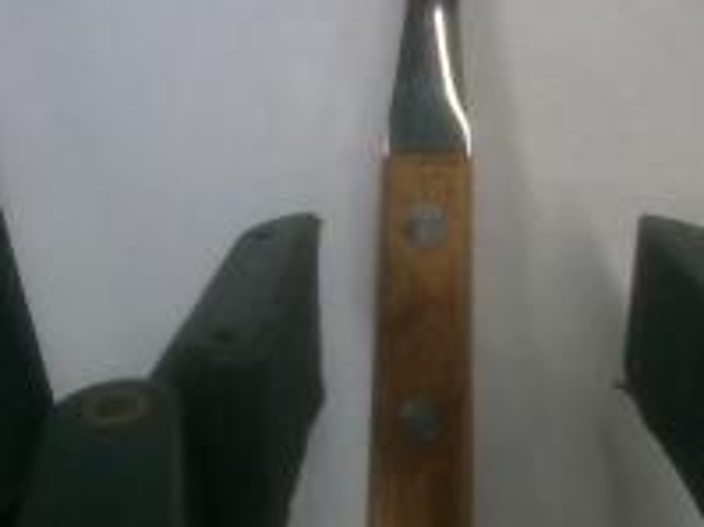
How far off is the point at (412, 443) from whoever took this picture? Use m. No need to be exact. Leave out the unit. 0.11
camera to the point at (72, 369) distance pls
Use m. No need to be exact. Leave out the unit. 0.13
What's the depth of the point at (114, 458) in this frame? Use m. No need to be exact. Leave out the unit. 0.06
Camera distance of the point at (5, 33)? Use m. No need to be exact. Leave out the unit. 0.14
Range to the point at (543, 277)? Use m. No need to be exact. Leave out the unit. 0.12
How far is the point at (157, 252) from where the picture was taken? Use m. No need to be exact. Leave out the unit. 0.13
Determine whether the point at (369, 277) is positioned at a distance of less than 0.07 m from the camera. No.
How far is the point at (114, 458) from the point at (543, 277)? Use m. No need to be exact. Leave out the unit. 0.08
